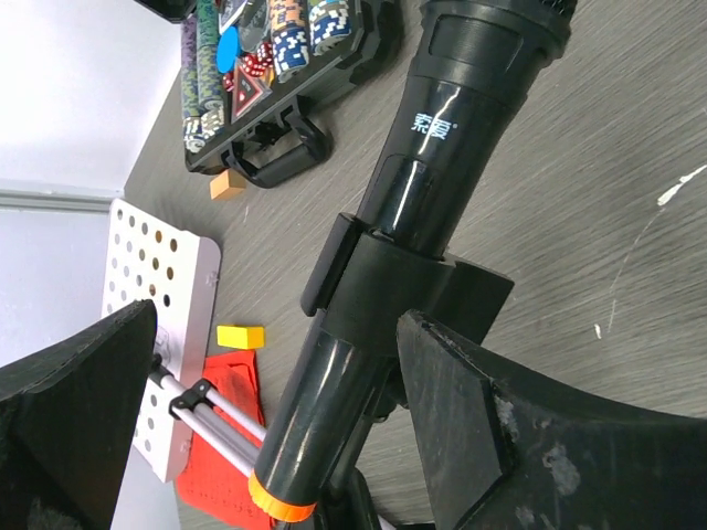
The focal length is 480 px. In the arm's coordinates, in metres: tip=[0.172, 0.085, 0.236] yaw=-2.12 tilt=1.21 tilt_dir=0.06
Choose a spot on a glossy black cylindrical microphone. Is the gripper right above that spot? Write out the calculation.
Glossy black cylindrical microphone: at (491, 39)
Spot straight below the gripper: (376, 313)
Offset right in the picture: about 0.038 m
Offset up in the picture: about 0.089 m
Picture right, in the arm's axes = (cos(yaw), sin(yaw)) = (cos(-2.12), sin(-2.12)) = (-0.522, -0.853)
Picture up, in the arm's axes = (-sin(yaw), cos(yaw)) = (0.853, -0.522)
Move = offset right * picture right + offset up * picture up = 0.038 * (-0.522, -0.853) + 0.089 * (0.853, -0.522) = (0.056, -0.079) m
Goal = tip + move = (0.172, 0.085) + (0.056, -0.079) = (0.228, 0.006) m
Distance to move = sqrt(0.056^2 + (-0.079)^2) = 0.097 m
Lined up (within 0.02 m)? 0.097 >= 0.02, so no
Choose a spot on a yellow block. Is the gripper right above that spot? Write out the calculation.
Yellow block: at (238, 337)
Spot straight below the gripper: (376, 313)
Offset right in the picture: about -0.390 m
Offset up in the picture: about -0.072 m
Picture right, in the arm's axes = (cos(yaw), sin(yaw)) = (cos(-2.12), sin(-2.12)) = (-0.522, -0.853)
Picture up, in the arm's axes = (-sin(yaw), cos(yaw)) = (0.853, -0.522)
Move = offset right * picture right + offset up * picture up = -0.390 * (-0.522, -0.853) + (-0.072) * (0.853, -0.522) = (0.142, 0.370) m
Goal = tip + move = (0.172, 0.085) + (0.142, 0.370) = (0.314, 0.455) m
Distance to move = sqrt(0.142^2 + 0.370^2) = 0.396 m
Lined up (within 0.02 m)? 0.396 >= 0.02, so no
